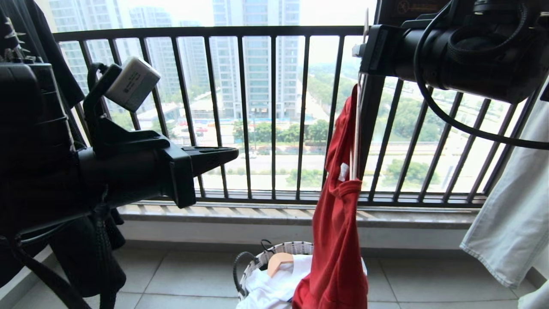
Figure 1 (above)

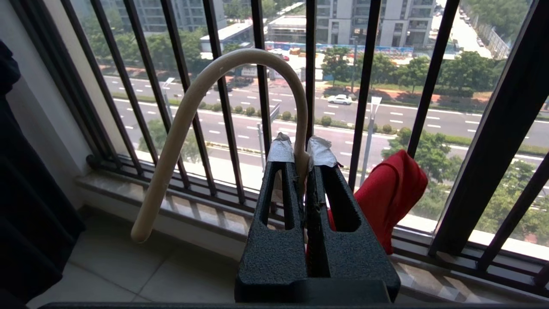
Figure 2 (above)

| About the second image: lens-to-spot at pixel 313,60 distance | 55.9 centimetres |
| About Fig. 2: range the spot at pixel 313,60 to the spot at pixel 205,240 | 70.1 centimetres |
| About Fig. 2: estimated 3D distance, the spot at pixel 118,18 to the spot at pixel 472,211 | 94.4 centimetres |
